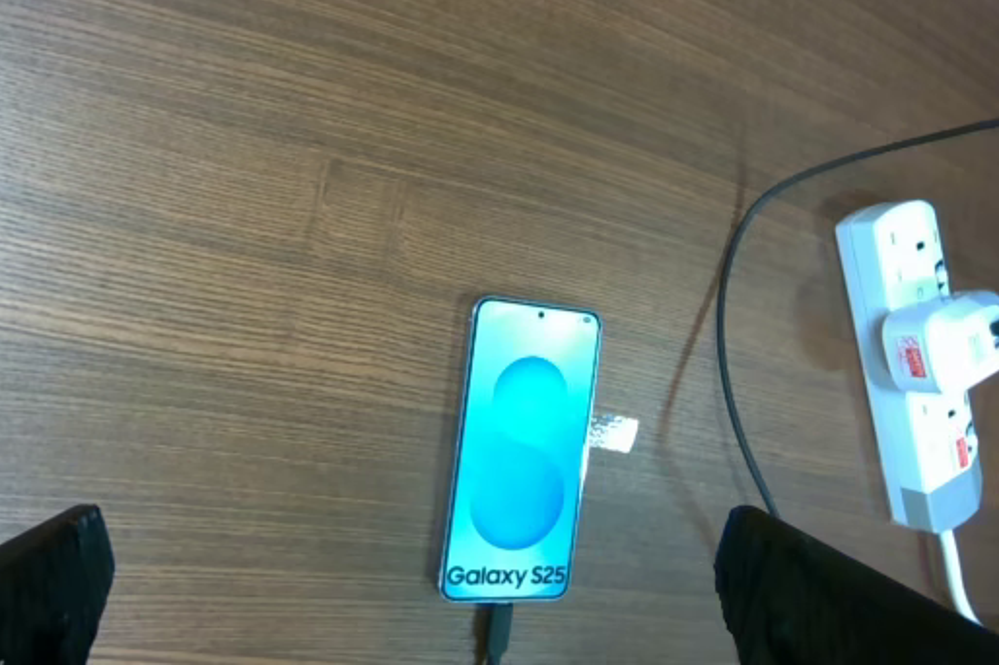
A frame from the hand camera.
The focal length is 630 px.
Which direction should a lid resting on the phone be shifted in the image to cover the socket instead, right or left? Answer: right
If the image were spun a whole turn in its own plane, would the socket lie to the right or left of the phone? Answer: right
